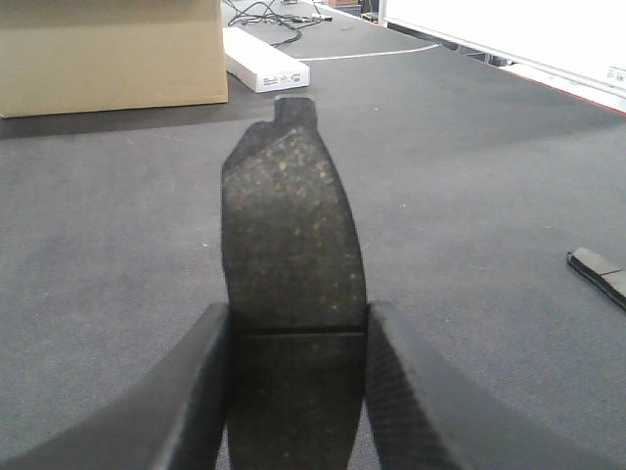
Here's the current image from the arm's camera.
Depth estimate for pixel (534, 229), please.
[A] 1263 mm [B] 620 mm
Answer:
B
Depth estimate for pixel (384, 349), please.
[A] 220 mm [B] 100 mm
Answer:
B
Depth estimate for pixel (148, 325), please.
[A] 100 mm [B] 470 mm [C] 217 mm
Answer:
B
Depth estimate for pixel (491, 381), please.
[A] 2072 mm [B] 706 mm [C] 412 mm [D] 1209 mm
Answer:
C
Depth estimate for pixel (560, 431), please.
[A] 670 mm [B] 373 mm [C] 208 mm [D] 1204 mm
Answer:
B
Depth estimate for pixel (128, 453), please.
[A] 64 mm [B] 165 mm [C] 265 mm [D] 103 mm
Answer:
A
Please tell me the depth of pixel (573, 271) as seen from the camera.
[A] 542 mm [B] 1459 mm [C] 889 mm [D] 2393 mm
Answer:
A
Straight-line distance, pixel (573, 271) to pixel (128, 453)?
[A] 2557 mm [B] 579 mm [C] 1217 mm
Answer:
B
